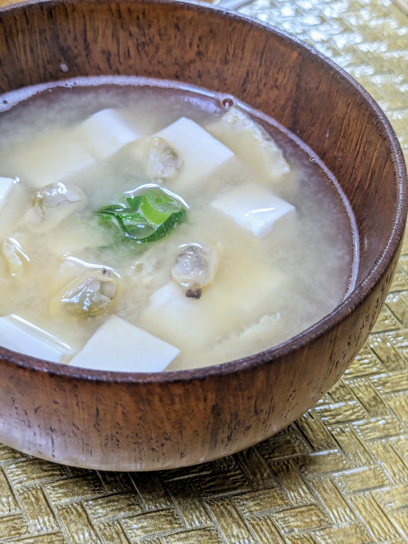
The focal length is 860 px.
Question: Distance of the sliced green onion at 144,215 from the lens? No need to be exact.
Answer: 20 centimeters.

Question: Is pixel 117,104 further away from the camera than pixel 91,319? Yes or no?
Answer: Yes.

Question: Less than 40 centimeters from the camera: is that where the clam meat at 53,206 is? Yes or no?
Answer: Yes.

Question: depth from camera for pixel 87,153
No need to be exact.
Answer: 21 centimeters.

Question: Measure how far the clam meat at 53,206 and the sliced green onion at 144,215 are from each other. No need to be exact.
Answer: 2 centimeters.

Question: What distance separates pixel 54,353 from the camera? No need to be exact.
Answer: 17 centimeters.

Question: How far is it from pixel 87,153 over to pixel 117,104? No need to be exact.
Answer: 2 centimeters.

